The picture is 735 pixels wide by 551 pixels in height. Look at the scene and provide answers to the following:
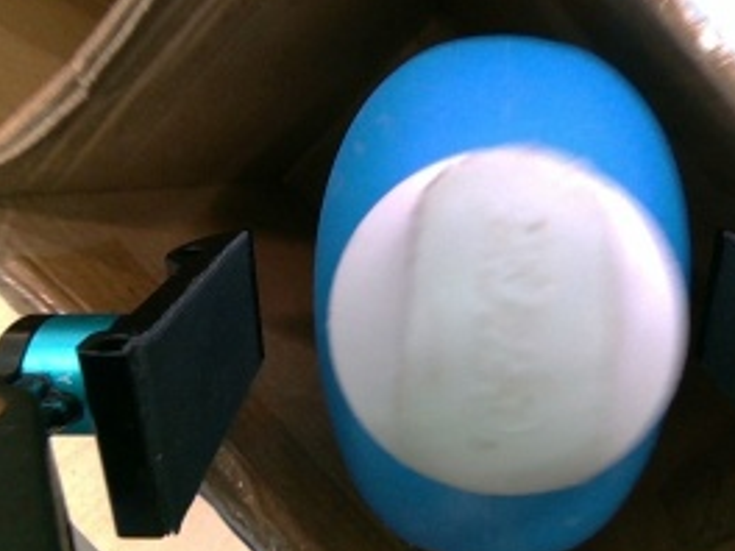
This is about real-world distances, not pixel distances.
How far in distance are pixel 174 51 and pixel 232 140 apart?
0.070 metres

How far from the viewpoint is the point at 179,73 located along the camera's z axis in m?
0.112

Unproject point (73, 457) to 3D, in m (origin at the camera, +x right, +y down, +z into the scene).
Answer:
(-0.138, 0.086, 0.304)

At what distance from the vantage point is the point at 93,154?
0.114 meters

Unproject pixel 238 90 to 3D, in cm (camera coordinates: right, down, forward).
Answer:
(-3.0, -4.4, 14.4)

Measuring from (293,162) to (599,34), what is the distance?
0.577 ft

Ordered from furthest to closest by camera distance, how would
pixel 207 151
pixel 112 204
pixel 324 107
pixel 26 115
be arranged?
pixel 324 107, pixel 207 151, pixel 112 204, pixel 26 115

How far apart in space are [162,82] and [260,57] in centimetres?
3.4

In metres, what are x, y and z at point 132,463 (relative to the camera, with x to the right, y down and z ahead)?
(-0.026, 0.021, 0.070)

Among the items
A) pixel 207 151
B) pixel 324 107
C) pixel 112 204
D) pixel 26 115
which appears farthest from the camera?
pixel 324 107

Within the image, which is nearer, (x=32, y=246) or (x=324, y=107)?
(x=32, y=246)

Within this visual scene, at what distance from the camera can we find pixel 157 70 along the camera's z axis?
10.4cm

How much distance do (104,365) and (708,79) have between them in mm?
80

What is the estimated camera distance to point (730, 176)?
3.16 inches

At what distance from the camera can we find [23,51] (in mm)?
154

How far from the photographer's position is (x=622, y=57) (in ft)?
0.309

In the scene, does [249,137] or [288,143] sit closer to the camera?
[249,137]

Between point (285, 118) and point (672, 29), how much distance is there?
0.143 meters

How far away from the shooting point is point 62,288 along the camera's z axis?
0.337 ft

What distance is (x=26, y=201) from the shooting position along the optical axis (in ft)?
0.359

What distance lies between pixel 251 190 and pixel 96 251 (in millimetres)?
111

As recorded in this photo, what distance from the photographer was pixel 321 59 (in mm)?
174

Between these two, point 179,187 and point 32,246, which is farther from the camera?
point 179,187
